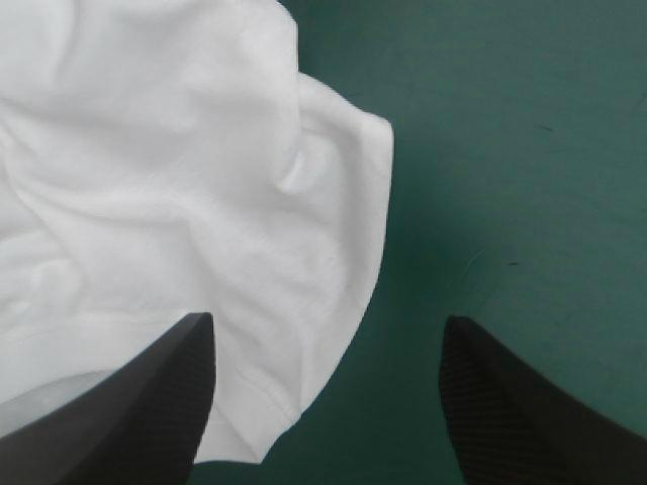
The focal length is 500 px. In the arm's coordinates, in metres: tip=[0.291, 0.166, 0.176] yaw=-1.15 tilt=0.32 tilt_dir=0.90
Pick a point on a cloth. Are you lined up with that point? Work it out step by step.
Cloth: pixel (183, 174)
Going straight down, the gripper lands at: (357, 280)
Error right in the image ~ -0.076 m
Error up in the image ~ 0.043 m
Image right, in the arm's axes = (cos(yaw), sin(yaw)) = (cos(-1.15), sin(-1.15)) = (0.408, -0.913)
Image up, in the arm's axes = (-sin(yaw), cos(yaw)) = (0.913, 0.408)
Move = error right * image right + error up * image up = -0.076 * (0.408, -0.913) + 0.043 * (0.913, 0.408) = (0.008, 0.087) m
Target = tip + move = (0.291, 0.166) + (0.008, 0.087) = (0.299, 0.253) m
Distance to move = sqrt(0.008**2 + 0.087**2) = 0.087 m
Lined up (within 0.02 m)? 0.087 >= 0.02, so no
